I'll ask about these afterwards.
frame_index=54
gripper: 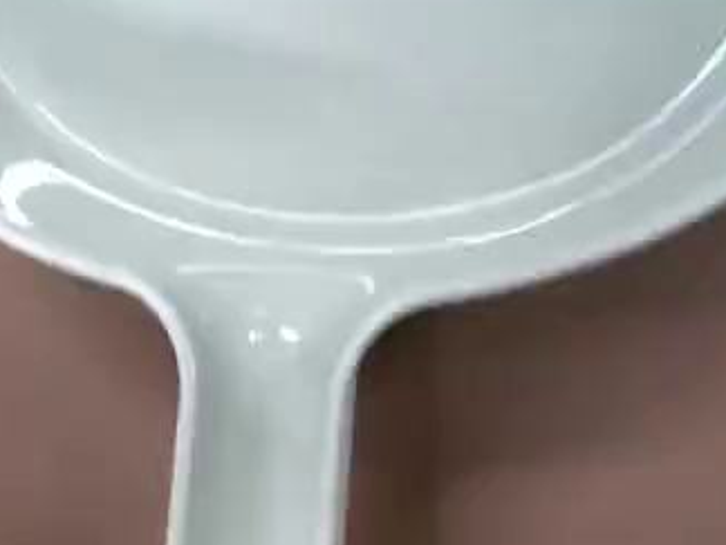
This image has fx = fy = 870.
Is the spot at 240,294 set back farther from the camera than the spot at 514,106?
No

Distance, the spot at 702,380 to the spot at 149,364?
13.2 centimeters

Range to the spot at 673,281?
20.3 centimeters

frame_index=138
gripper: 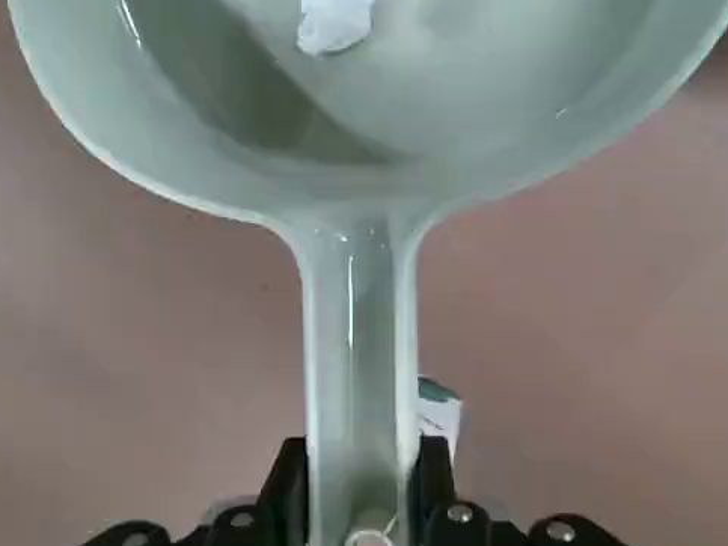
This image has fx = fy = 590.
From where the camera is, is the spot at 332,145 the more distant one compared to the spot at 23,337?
No

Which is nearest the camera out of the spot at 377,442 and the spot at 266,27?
The spot at 377,442

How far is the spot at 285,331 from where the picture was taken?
43.4 centimeters

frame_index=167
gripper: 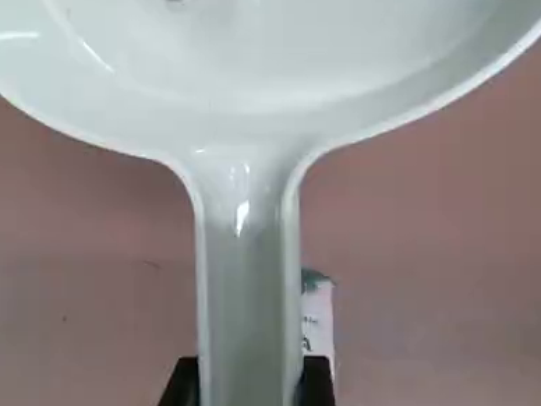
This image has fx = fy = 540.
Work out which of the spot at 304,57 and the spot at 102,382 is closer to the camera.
The spot at 304,57

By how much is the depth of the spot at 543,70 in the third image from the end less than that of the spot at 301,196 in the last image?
24.0 centimeters

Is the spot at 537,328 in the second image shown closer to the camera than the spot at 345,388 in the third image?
Yes

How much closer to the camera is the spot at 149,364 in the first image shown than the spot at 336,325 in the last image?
28.4 centimeters

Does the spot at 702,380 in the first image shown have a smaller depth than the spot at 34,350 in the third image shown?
Yes

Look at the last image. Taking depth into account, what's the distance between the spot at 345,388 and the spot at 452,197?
22.1 centimeters

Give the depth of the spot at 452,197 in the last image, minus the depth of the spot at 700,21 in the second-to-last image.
29.8 centimeters

